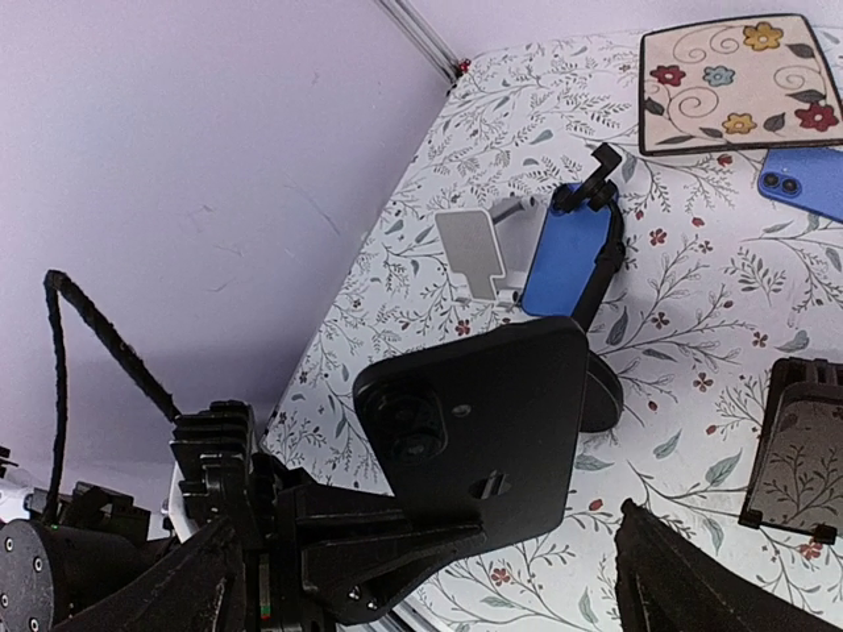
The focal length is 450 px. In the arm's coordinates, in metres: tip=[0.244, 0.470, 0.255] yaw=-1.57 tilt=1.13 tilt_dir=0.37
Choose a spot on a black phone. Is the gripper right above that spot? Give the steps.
Black phone: pixel (469, 420)
Where the gripper would land: (644, 537)
Offset right in the picture ≈ -0.004 m
Offset up in the picture ≈ 0.038 m
Picture right, in the arm's axes = (cos(yaw), sin(yaw)) = (cos(-1.57), sin(-1.57)) = (0.001, -1.000)
Picture up, in the arm's axes = (-sin(yaw), cos(yaw)) = (1.000, 0.001)
Move = offset right × picture right + offset up × picture up = -0.004 × (0.001, -1.000) + 0.038 × (1.000, 0.001) = (0.038, 0.004) m
Target = tip + move = (0.244, 0.470) + (0.038, 0.004) = (0.282, 0.474) m
Distance to move = √(0.038² + 0.004²) = 0.038 m
Lined up (within 0.02 m)? 0.038 ≥ 0.02, so no
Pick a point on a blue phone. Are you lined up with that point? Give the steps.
Blue phone: pixel (804, 178)
Where the gripper would land: (644, 537)
Offset right in the picture ≈ 0.215 m
Offset up in the picture ≈ 0.228 m
Picture right, in the arm's axes = (cos(yaw), sin(yaw)) = (cos(-1.57), sin(-1.57)) = (0.001, -1.000)
Picture up, in the arm's axes = (-sin(yaw), cos(yaw)) = (1.000, 0.001)
Move = offset right × picture right + offset up × picture up = 0.215 × (0.001, -1.000) + 0.228 × (1.000, 0.001) = (0.228, -0.215) m
Target = tip + move = (0.244, 0.470) + (0.228, -0.215) = (0.472, 0.255) m
Distance to move = √(0.228² + (-0.215)²) = 0.313 m
Lined up (within 0.02 m)? 0.313 ≥ 0.02, so no
